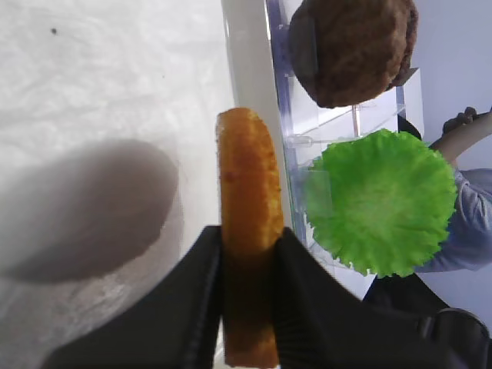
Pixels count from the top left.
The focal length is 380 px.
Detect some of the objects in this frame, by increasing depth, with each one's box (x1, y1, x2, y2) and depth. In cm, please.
- brown round object: [218, 108, 284, 368], 10.2 cm
- brown round object: [388, 0, 419, 89], 25.3 cm
- brown round object: [288, 0, 410, 108], 25.5 cm
- bright green lettuce: [304, 130, 457, 277], 30.3 cm

